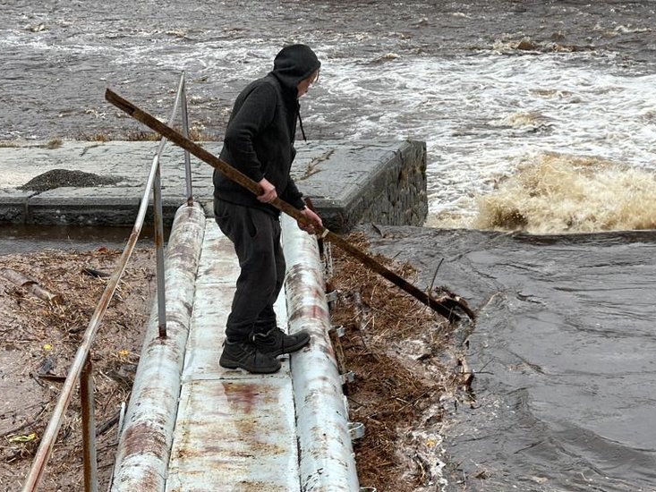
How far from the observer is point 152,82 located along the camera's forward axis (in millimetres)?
18635

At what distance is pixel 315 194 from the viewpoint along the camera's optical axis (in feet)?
26.7

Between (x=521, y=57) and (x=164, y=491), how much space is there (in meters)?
16.4

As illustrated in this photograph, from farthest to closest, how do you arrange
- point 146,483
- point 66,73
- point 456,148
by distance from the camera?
point 66,73 → point 456,148 → point 146,483

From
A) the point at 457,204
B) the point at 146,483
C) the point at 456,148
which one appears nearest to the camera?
the point at 146,483

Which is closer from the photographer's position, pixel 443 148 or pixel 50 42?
pixel 443 148

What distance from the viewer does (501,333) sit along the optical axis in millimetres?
6616

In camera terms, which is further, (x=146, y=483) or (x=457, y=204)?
(x=457, y=204)

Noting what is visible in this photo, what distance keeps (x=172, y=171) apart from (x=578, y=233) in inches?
144

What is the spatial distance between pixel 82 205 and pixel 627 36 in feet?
49.2

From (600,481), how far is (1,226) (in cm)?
564

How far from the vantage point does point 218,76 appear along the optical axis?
18.8m

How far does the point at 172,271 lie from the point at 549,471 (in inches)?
102

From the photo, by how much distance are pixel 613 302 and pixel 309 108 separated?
9981 mm

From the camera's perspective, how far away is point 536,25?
2185 cm

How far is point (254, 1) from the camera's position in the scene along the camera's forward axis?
26.7 meters

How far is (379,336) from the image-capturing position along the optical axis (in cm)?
637

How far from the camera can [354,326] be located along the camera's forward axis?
6.48 m

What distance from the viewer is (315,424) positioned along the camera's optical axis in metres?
4.57

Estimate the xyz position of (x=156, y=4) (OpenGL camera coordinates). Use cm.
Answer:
(-462, 651, -2720)

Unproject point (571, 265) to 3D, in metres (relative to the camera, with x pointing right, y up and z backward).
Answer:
(1.93, -0.15, -8.05)

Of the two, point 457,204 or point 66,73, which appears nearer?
point 457,204

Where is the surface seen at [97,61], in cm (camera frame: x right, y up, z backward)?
(-471, 379, -2071)
